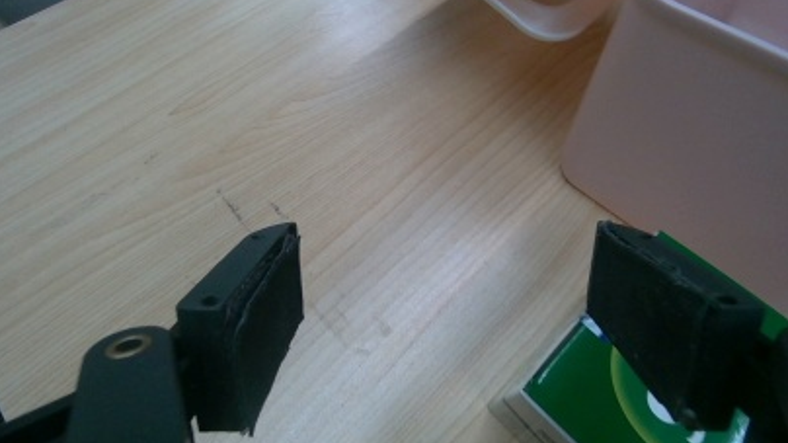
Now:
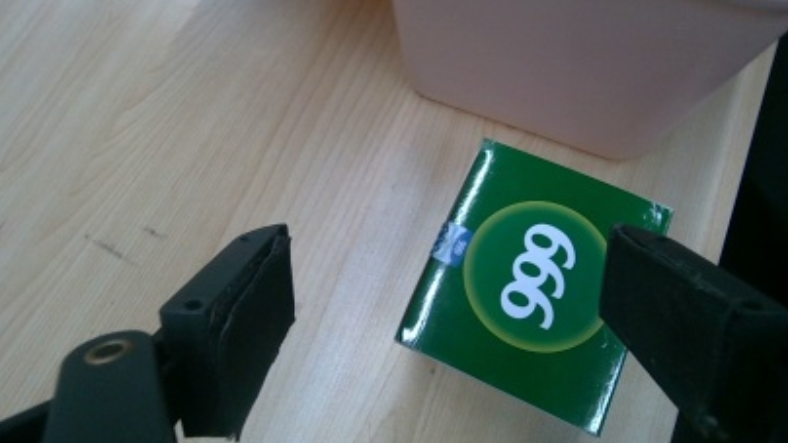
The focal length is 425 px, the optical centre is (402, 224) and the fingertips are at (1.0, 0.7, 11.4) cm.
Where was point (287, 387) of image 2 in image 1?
[346, 407]
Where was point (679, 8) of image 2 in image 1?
out of view
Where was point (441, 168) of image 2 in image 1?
[567, 254]
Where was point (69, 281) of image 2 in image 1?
[186, 224]
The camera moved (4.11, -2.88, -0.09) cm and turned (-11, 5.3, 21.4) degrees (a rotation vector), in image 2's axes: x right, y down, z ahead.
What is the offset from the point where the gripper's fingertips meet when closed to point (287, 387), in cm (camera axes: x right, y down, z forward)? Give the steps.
Match in image 1: (346, 407)
Lens distortion: small
With the camera's turn undone = (346, 407) rotated by (11, -5.3, -21.4) degrees = (364, 334)
Parallax in x = 364 - 287 = 77 px
Pixels from centre = 364 - 402 = -38 px
Depth = (focal length * move right - pixels from centre * move ahead) / parallax = (425 * 4.11 - (-38) * (-0.09)) / 77 = (1746.75 - 3.42) / 77 = 1743.33 / 77 = 22.6 cm
Right of the camera = (x - centre x) * depth / focal length = (287 - 402) * 22.6 / 425 = -6.1 cm
Down from the camera = (y - centre y) * depth / focal length = (387 - 224) * 22.6 / 425 = 8.7 cm
From the fingertips = (right, down, depth) - fingertips = (-6.1, 8.7, 22.6) - (1.0, 0.7, 11.4) = (-7.1, 8.0, 11.2) cm
Would the fingertips close on that exact spot? no
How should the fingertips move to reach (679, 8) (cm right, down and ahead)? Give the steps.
Match in image 1: out of view, so can't triangulate
Estimated depth: about 13.5 cm
Right of the camera = (x - centre x) * depth / focal length = (679 - 402) * 13.5 / 425 = 8.8 cm
Down from the camera = (y - centre y) * depth / focal length = (8 - 224) * 13.5 / 425 = -6.9 cm
From the fingertips = (right, down, depth) - fingertips = (8.8, -6.9, 13.5) - (1.0, 0.7, 11.4) = (7.8, -7.6, 2.1) cm
Would the fingertips close on that exact spot? no
